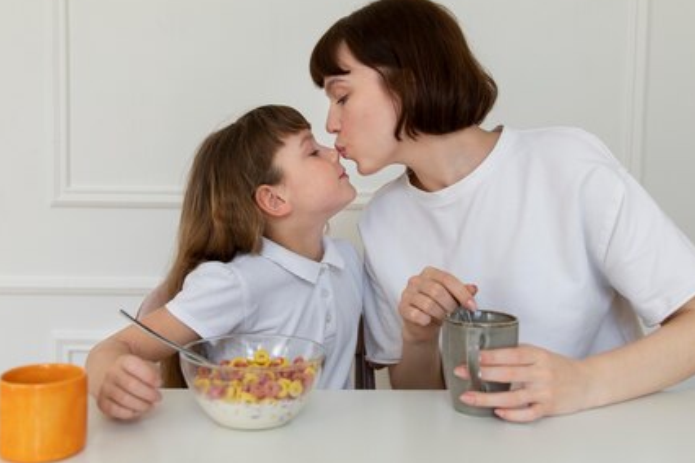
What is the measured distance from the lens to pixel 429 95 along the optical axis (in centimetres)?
131

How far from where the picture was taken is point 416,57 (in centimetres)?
130

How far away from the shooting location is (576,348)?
1353 millimetres

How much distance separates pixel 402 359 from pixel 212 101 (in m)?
0.92

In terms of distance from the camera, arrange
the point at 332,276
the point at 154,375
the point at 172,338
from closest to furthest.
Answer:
the point at 154,375, the point at 172,338, the point at 332,276

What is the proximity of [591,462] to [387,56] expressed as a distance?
2.41 ft

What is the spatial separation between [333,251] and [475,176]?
29 centimetres

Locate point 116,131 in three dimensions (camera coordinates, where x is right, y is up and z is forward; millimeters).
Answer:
(-569, 248, 1997)

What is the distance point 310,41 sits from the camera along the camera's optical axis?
1.99m

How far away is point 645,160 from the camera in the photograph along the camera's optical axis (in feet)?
6.74

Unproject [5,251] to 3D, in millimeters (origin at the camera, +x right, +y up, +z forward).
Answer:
(-854, -51, 2029)

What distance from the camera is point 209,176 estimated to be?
143 centimetres

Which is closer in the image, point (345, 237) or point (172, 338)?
point (172, 338)

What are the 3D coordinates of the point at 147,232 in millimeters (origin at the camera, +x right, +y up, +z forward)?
(-500, -2, 2033)

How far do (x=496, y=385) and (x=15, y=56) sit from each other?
155 centimetres

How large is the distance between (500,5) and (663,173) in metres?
0.59

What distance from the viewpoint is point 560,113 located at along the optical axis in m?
2.03

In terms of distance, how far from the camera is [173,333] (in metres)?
1.23

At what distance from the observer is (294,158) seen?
55.8 inches

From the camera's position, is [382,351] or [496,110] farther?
[496,110]

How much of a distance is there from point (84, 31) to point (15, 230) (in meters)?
0.52

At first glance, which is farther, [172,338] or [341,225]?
[341,225]

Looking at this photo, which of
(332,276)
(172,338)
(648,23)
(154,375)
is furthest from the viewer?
(648,23)
